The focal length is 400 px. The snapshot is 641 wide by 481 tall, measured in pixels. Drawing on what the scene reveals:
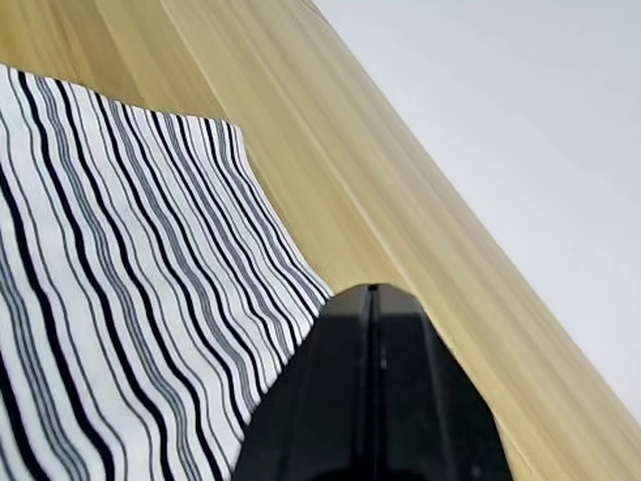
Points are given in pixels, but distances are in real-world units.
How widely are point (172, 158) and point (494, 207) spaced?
23.11 inches

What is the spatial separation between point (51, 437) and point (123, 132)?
18.8 cm

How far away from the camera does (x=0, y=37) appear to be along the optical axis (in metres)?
0.246

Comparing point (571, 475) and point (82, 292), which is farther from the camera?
point (571, 475)

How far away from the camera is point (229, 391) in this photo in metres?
0.187

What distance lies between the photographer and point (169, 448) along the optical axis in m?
0.153

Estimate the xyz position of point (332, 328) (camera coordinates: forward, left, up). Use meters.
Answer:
(0.070, -0.002, -0.016)

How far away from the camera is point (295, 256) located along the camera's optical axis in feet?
0.964

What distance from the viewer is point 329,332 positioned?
0.069 meters

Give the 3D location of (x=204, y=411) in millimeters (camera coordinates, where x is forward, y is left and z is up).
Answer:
(173, 51, -75)

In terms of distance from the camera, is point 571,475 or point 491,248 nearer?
point 571,475

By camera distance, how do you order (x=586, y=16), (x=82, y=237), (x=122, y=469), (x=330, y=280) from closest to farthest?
(x=122, y=469), (x=82, y=237), (x=330, y=280), (x=586, y=16)

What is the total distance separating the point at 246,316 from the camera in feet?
0.742

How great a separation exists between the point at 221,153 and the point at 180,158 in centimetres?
3.8

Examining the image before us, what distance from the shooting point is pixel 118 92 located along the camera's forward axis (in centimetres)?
28.3

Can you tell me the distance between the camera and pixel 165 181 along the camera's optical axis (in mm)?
259

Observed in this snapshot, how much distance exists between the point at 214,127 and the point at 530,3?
58.2 cm

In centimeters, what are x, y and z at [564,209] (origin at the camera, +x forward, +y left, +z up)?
(64.1, -40.1, 5.0)

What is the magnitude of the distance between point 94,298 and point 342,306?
0.143 m

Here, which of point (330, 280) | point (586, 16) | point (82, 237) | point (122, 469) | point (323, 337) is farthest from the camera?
point (586, 16)

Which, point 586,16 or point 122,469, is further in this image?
point 586,16

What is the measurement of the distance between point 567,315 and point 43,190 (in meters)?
0.711

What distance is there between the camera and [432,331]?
0.069m
